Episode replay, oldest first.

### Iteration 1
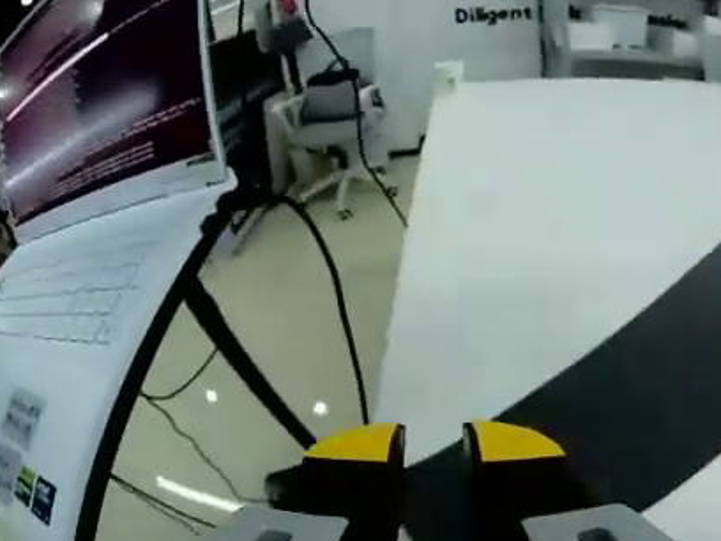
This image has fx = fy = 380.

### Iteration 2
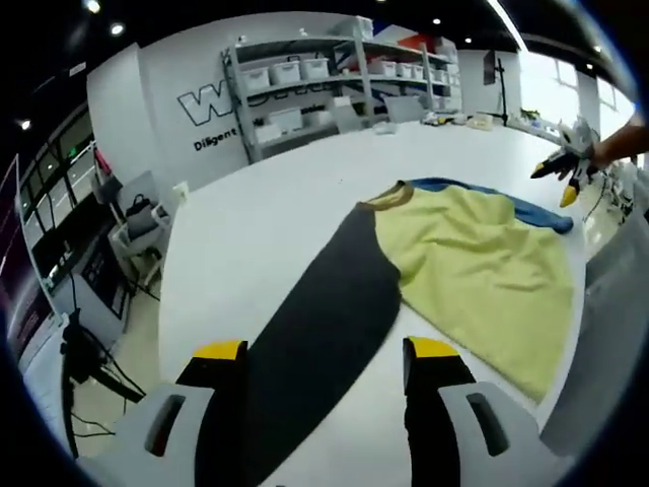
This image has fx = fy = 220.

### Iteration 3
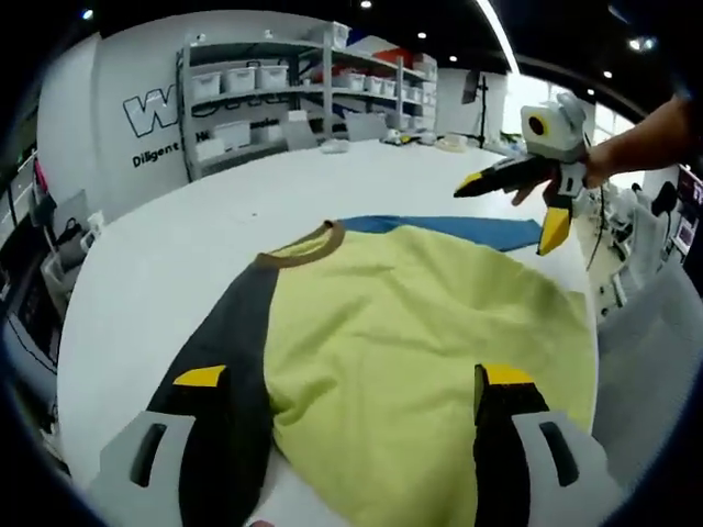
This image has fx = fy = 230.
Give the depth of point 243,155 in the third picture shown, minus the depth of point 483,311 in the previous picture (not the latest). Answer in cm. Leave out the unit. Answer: 192.5
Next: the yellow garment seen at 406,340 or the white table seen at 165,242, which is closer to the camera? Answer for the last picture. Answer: yellow garment
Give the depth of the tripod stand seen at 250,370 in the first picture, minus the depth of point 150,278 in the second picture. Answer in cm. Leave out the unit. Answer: -106.6
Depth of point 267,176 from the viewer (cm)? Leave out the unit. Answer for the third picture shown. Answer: 65.7
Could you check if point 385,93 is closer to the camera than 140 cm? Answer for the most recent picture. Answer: No
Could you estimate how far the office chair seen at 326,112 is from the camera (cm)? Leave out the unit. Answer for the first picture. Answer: 190.0
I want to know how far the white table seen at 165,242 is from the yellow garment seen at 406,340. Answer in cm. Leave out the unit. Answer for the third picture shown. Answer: 45.8
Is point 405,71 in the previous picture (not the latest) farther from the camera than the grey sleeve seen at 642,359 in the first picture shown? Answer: Yes
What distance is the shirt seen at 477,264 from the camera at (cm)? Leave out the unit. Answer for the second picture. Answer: 24.1
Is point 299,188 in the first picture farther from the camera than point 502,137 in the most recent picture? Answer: No
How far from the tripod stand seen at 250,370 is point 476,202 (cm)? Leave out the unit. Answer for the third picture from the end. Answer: 40.2
